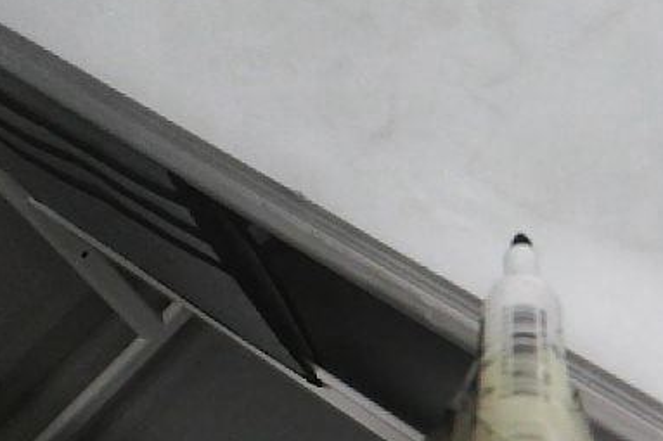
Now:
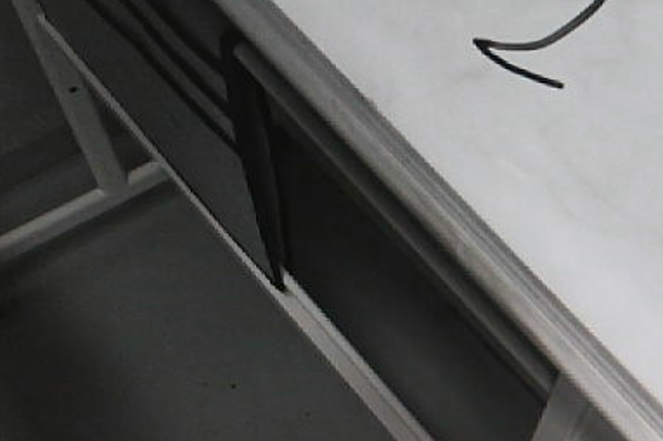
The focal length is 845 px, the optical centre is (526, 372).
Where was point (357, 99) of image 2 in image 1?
[286, 195]
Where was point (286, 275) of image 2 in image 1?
[319, 371]
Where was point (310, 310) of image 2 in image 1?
[351, 396]
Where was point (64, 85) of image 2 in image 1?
[75, 253]
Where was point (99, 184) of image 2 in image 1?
[139, 333]
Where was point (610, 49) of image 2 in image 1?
[503, 61]
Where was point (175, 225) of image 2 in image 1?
[220, 348]
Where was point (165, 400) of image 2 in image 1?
out of view
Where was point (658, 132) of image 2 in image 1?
[581, 131]
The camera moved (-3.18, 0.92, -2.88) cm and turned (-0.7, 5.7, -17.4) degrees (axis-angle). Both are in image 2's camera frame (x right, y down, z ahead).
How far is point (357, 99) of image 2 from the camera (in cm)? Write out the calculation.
In image 1: (286, 195)
Lens distortion: small
With the camera's turn undone = (286, 195) rotated by (0.7, -5.7, 17.4) degrees = (261, 100)
Shift in x = 261 − 357 = -96 px
Pixels from centre = 261 − 526 = -265 px
Depth = (focal length × move right − pixels from centre × move ahead) / shift = (845 × (-3.18) − (-265) × (-2.88)) / (-96) = (-2687.1 − 763.2) / (-96) = -3450.3 / (-96) = 35.9 cm
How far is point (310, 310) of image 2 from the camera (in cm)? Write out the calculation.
In image 1: (351, 396)
Lens distortion: small
With the camera's turn undone = (351, 396) rotated by (0.7, -5.7, 17.4) degrees = (265, 319)
Shift in x = 265 − 310 = -45 px
Pixels from centre = 265 − 526 = -261 px
Depth = (focal length × move right − pixels from centre × move ahead) / shift = (845 × (-3.18) − (-261) × (-2.88)) / (-45) = (-2687.1 − 751.68) / (-45) = -3438.78 / (-45) = 76.4 cm
